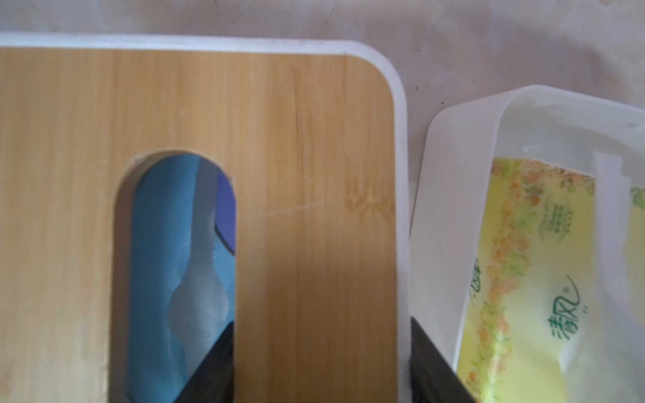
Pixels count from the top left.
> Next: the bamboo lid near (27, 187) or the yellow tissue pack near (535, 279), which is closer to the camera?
The bamboo lid
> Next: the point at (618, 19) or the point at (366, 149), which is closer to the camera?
The point at (366, 149)
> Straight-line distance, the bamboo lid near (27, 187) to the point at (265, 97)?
Roughly 66 millimetres
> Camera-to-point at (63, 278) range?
Roughly 78 millimetres
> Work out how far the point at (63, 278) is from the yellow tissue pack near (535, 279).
Roughly 181 millimetres
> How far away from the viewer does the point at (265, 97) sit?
Roughly 78 millimetres
